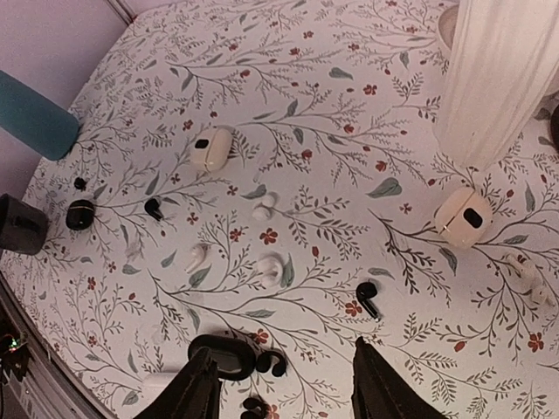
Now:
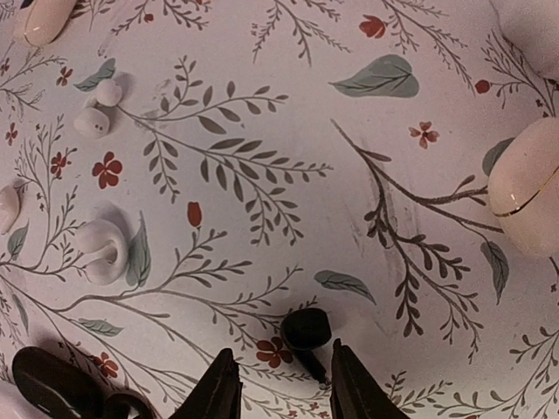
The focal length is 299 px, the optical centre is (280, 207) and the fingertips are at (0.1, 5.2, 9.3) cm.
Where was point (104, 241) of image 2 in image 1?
[271, 266]
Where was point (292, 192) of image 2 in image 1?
[355, 238]
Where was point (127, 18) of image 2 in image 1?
[267, 163]
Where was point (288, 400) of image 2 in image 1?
[361, 334]
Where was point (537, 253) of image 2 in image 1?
[464, 246]
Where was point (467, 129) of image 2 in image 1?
[425, 202]
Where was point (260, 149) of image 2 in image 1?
[341, 223]
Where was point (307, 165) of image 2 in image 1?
[360, 227]
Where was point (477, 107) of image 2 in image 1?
[429, 192]
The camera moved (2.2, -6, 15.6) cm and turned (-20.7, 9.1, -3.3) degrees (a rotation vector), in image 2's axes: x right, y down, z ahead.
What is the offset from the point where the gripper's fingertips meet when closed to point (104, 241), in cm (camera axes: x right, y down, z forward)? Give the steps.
In image 1: (271, 266)
Lens distortion: too large to triangulate
Estimated depth ≈ 10.8 cm
Right of the camera ≈ -7.3 cm
Down from the camera ≈ 1.4 cm
From the fingertips = (right, down, depth) − fingertips = (-7.3, 1.4, 10.8) − (0.1, 5.2, 9.3) = (-7.4, -3.8, 1.5) cm
Between the fingers? no
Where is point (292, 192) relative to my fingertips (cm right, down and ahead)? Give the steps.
In image 1: (355, 238)
Lens distortion: small
With the camera's turn undone = (355, 238) rotated by (20.7, -9.1, 3.3) degrees = (308, 132)
Disparity in y = 132 − 192 = -60 px
Pixels from centre = 132 − 207 = -75 px
Depth = (focal length × move down − pixels from centre × move ahead) ÷ disparity = (299 × (-6) − (-75) × 15.6) ÷ (-60) = (-1794 − (-1170)) ÷ (-60) = -624 ÷ (-60) = 10.4 cm
Right of the camera = (x − centre x) × depth ÷ focal length = (292 − 280) × 10.4 ÷ 299 = 0.4 cm
Down from the camera = (y − centre y) × depth ÷ focal length = (192 − 207) × 10.4 ÷ 299 = -0.5 cm
From the fingertips = (right, down, depth) − fingertips = (0.4, -0.5, 10.4) − (0.1, 5.2, 9.3) = (0.3, -5.7, 1.1) cm
Between the fingers? no
